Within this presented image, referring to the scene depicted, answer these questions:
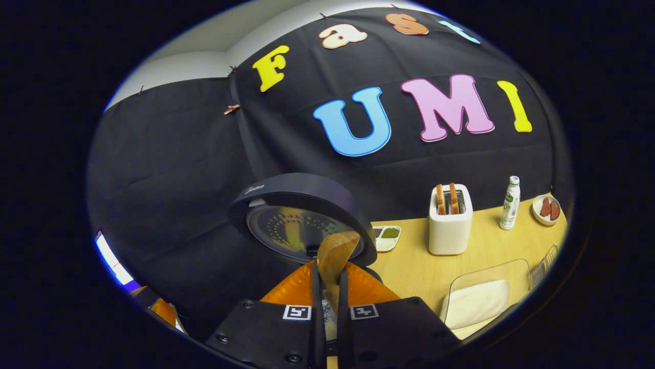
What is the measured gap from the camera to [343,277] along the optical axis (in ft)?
0.329

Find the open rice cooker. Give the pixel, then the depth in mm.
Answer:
[302,218], 227 mm

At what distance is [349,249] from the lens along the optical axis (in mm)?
111

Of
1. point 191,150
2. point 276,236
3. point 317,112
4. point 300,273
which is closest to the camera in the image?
point 300,273

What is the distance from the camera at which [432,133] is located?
52.0 centimetres

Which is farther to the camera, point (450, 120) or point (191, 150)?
point (191, 150)

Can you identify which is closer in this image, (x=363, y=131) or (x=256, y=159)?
(x=363, y=131)

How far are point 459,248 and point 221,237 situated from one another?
1278mm

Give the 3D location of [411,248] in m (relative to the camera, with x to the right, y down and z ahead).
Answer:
(0.281, 0.231, 0.470)

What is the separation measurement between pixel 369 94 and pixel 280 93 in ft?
1.413

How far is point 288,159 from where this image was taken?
0.755m

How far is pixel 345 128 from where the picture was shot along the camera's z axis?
64.2cm

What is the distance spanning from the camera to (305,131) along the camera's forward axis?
70.6cm

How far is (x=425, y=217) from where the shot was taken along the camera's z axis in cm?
65.8

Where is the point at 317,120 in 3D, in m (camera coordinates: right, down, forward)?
(-0.051, -0.340, 0.665)

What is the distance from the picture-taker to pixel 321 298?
0.079 meters

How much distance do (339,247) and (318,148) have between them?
66.6 cm

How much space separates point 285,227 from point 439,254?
46.9cm

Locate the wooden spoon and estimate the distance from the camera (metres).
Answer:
[335, 256], 0.108 metres
